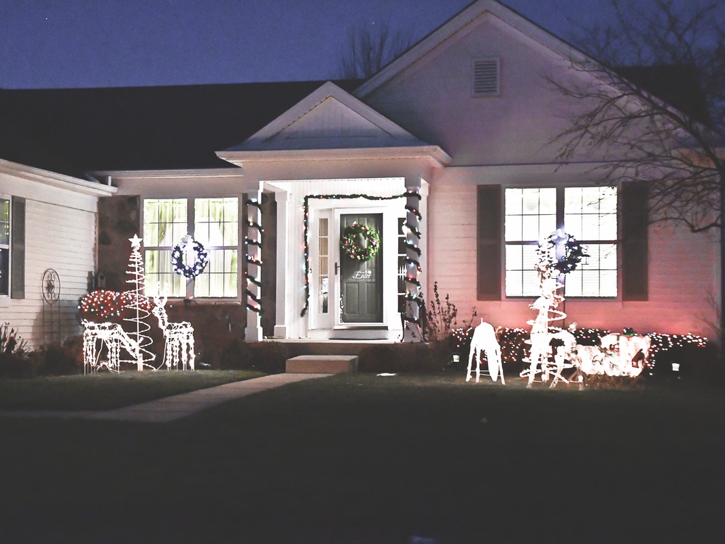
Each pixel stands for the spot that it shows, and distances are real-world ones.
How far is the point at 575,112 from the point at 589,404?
23.5 feet

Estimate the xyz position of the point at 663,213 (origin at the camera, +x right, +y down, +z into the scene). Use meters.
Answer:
(4.88, -0.94, 14.83)

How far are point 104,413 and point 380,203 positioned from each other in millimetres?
8601

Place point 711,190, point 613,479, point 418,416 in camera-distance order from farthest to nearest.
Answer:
point 711,190
point 418,416
point 613,479

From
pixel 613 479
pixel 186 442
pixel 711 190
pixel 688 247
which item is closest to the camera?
pixel 613 479

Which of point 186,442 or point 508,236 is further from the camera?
point 508,236

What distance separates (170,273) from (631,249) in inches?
316

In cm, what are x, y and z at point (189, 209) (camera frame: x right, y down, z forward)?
(-313, -114, 1651)

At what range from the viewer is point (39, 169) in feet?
47.6

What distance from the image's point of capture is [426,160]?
584 inches

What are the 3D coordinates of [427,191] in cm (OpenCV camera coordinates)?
(111, -138, 1565)

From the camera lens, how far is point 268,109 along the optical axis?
17.8m

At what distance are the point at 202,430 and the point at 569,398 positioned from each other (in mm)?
4460

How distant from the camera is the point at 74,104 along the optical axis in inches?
739

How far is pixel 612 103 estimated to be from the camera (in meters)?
14.5

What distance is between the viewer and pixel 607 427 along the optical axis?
8.00 meters

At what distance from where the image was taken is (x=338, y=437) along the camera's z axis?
7383mm

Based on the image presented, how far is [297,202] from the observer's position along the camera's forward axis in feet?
54.1

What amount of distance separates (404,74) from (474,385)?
6569mm

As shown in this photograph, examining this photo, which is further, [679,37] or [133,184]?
[133,184]

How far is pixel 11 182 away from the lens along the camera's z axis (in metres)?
14.4

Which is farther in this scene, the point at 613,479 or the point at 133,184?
the point at 133,184

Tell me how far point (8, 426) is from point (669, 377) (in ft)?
32.0
